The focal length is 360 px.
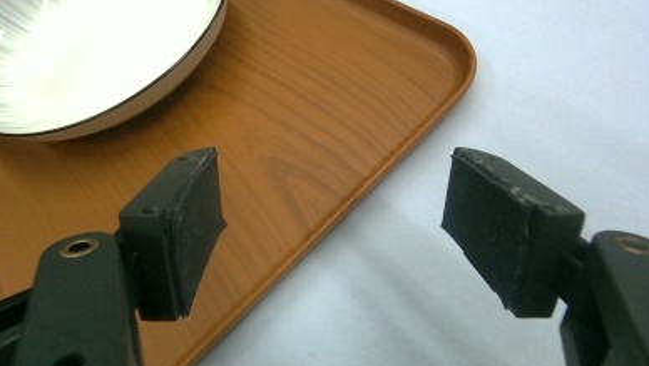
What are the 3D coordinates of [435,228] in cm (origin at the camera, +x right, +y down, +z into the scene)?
(4.8, 2.0, 16.0)

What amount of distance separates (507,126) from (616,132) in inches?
1.76

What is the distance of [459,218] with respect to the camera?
3.95 inches

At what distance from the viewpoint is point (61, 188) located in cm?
20.1

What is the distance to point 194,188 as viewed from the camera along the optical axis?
0.09 metres

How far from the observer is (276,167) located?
0.604ft

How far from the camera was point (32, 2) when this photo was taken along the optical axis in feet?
0.88

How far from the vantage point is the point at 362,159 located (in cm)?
17.8

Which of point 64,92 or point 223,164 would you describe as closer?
point 223,164

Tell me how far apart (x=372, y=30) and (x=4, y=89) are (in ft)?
0.81

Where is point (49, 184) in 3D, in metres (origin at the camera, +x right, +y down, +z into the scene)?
(-0.159, 0.001, 0.204)

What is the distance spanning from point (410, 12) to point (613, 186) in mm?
133

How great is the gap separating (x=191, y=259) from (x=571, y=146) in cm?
16.9

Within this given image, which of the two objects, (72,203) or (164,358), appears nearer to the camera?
(164,358)

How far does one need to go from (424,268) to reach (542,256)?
80mm

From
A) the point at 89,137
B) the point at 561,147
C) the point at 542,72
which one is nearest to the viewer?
the point at 561,147

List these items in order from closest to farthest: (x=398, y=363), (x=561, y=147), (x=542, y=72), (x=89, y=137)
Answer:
(x=398, y=363), (x=561, y=147), (x=542, y=72), (x=89, y=137)

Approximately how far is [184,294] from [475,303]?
0.11 m

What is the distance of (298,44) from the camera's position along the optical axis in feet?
0.73

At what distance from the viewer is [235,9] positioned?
0.818 feet

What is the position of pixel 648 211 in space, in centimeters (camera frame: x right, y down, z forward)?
(13.0, 1.1, 14.9)

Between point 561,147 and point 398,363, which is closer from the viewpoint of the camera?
point 398,363

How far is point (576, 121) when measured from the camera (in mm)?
173
